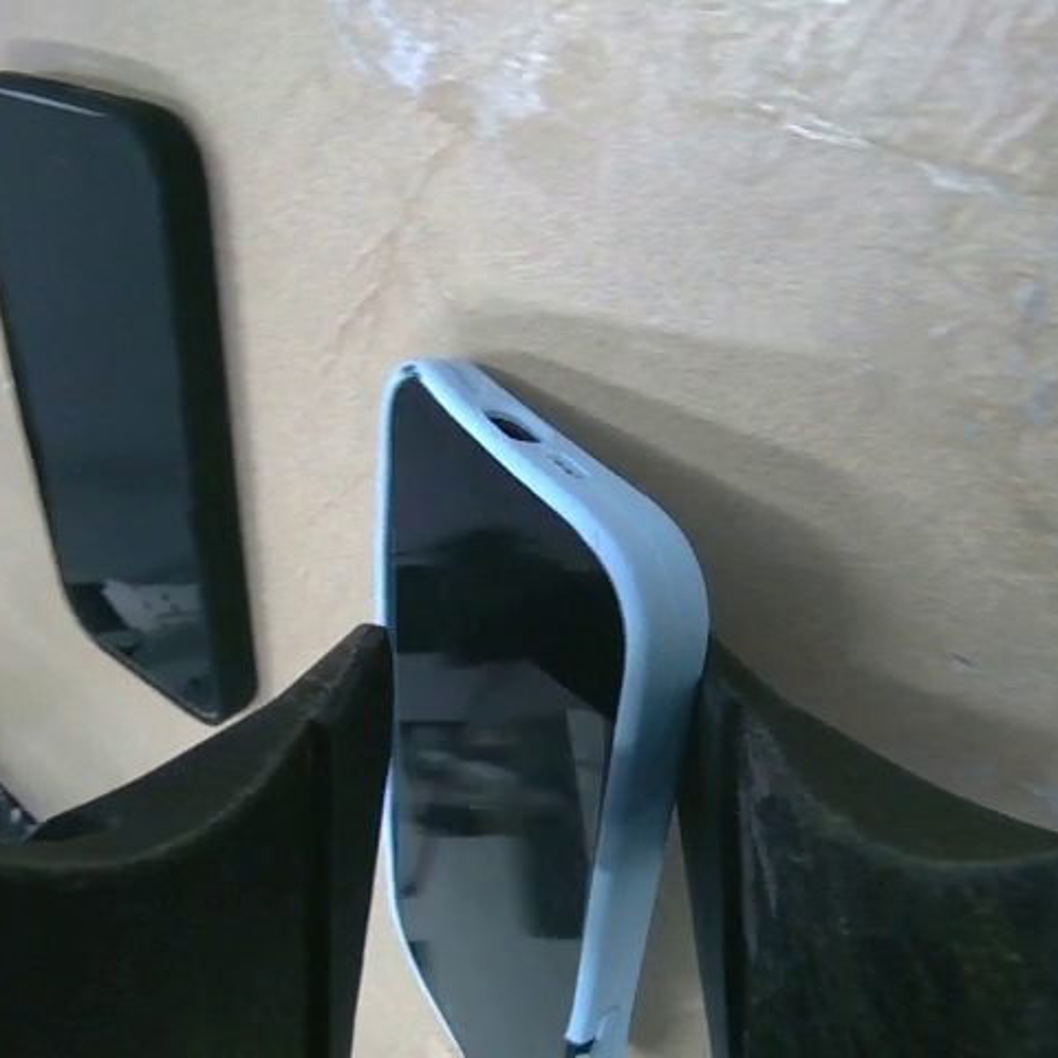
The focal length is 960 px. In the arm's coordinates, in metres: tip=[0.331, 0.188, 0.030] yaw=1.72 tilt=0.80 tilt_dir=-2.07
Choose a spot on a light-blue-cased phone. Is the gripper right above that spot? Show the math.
Light-blue-cased phone: pixel (545, 611)
Going straight down, the gripper lands at: (529, 642)
Error right in the image ≈ 0.009 m
Error up in the image ≈ 0.012 m
Image right, in the arm's axes = (cos(yaw), sin(yaw)) = (cos(1.72), sin(1.72)) = (-0.149, 0.989)
Image up, in the arm's axes = (-sin(yaw), cos(yaw)) = (-0.989, -0.149)
Move = error right × image right + error up × image up = 0.009 × (-0.149, 0.989) + 0.012 × (-0.989, -0.149) = (-0.013, 0.007) m
New position = tip + move = (0.331, 0.188) + (-0.013, 0.007) = (0.318, 0.195) m
Distance to move = √((-0.013)² + 0.007²) = 0.015 m
Lined up (within 0.02 m)? 0.015 < 0.02, so yes
